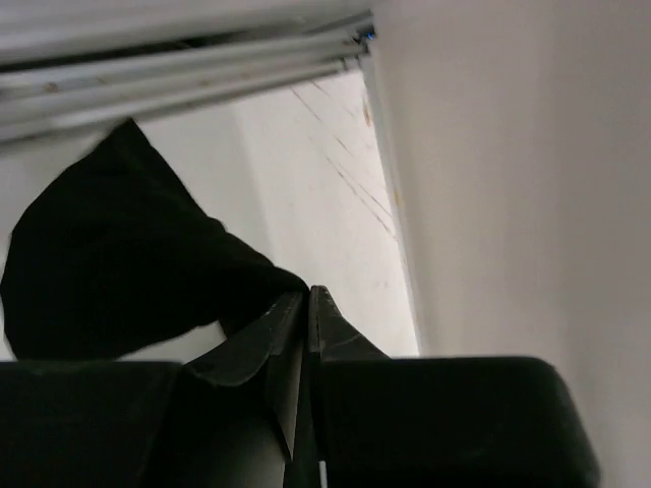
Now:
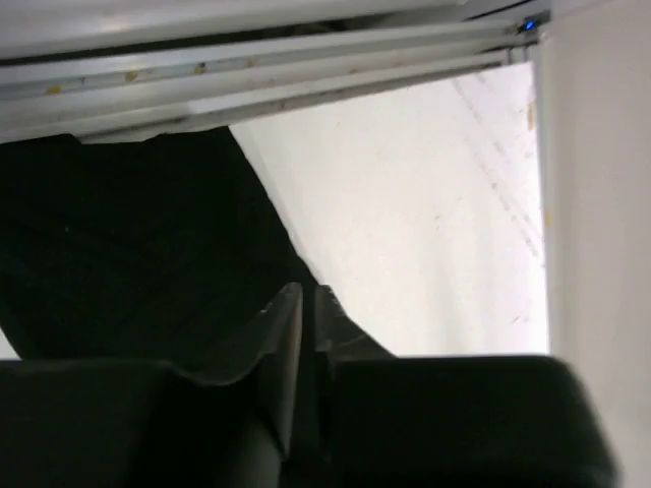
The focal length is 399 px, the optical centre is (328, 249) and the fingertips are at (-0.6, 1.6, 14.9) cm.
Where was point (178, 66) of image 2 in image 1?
[29, 87]
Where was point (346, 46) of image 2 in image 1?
[193, 62]
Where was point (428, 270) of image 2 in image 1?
[290, 251]
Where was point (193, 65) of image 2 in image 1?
[44, 85]
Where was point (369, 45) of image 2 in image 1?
[215, 61]
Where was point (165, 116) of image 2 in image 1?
[17, 134]
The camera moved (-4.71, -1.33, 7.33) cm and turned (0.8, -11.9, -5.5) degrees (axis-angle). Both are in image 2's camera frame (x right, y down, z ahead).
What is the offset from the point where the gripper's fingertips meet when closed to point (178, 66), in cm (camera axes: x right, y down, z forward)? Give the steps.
Same point in image 1: (29, 87)
Lens distortion: small
Corrected for the turn = (29, 87) rotated by (-0.8, 11.9, 5.5) degrees = (157, 91)
Shift in y = 91 − 66 = 25 px
Pixels from centre = 91 − 249 = -158 px
Depth = (focal length × move down − pixels from centre × move ahead) ÷ shift = (399 × (-1.33) − (-158) × 7.33) ÷ 25 = (-530.67 − (-1158.14)) ÷ 25 = 627.47 ÷ 25 = 25.1 cm
Right of the camera ≈ -9.6 cm
Down from the camera ≈ -11.7 cm
From the fingertips = (right, down, depth) − fingertips = (-9.6, -11.7, 25.1) − (-0.6, 1.6, 14.9) = (-9.0, -13.3, 10.2) cm
Between the fingers? no
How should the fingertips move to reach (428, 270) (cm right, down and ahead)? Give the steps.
Same point in image 1: (290, 251)
Lens distortion: small
Corrected for the turn = (290, 251) rotated by (-0.8, 11.9, 5.5) degrees = (373, 257)
Shift in x = 373 − 428 = -55 px
Pixels from centre = 373 − 328 = 45 px
Depth = (focal length × move right − pixels from centre × move ahead) ÷ shift = (399 × (-4.71) − 45 × 7.33) ÷ (-55) = (-1879.29 − 329.85) ÷ (-55) = -2209.14 ÷ (-55) = 40.2 cm
Right of the camera = (x − centre x) × depth ÷ focal length = (428 − 328) × 40.2 ÷ 399 = 10.1 cm
Down from the camera = (y − centre y) × depth ÷ focal length = (270 − 249) × 40.2 ÷ 399 = 2.1 cm
From the fingertips = (right, down, depth) − fingertips = (10.1, 2.1, 40.2) − (-0.6, 1.6, 14.9) = (10.7, 0.5, 25.3) cm
Between the fingers? no
